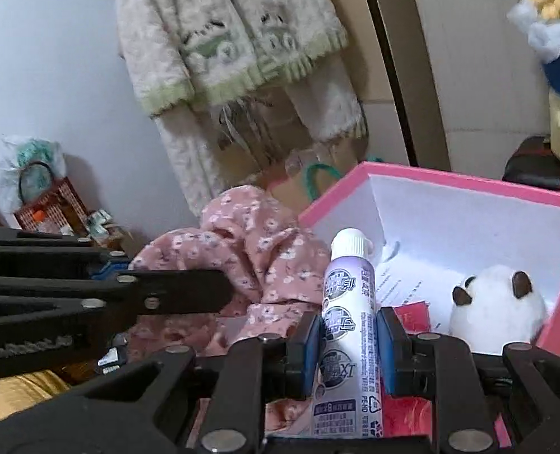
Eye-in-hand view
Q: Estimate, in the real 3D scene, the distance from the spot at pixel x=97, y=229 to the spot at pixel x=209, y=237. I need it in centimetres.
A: 109.9 cm.
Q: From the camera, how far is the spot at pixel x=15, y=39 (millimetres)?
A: 1070 mm.
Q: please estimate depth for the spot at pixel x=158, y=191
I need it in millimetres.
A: 1573 mm.
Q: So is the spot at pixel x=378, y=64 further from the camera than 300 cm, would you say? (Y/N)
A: N.
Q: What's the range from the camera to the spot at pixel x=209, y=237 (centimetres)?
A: 18.2 cm.
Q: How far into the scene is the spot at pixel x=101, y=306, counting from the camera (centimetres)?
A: 12.3 cm.
